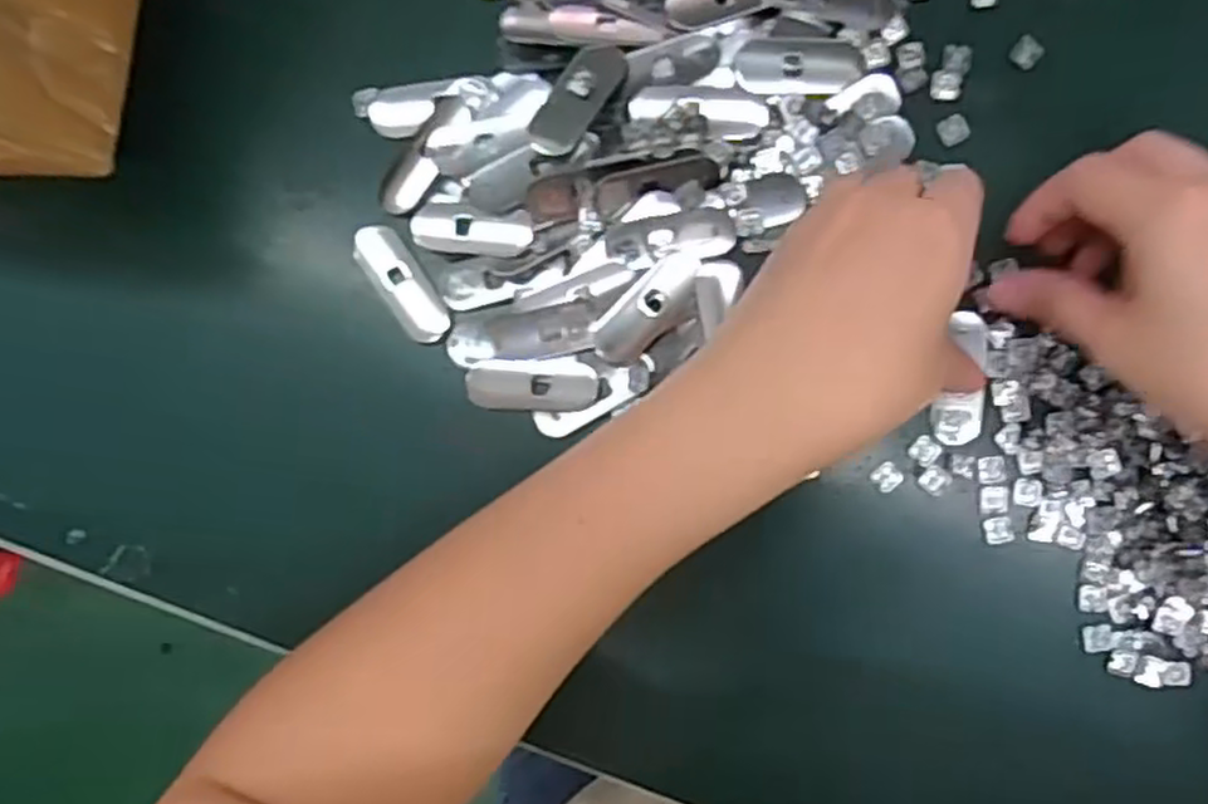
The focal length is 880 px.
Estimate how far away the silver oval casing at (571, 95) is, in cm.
33.2
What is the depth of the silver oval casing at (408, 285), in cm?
34.8
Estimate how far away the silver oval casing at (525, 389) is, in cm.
34.5
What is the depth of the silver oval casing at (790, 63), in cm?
33.0
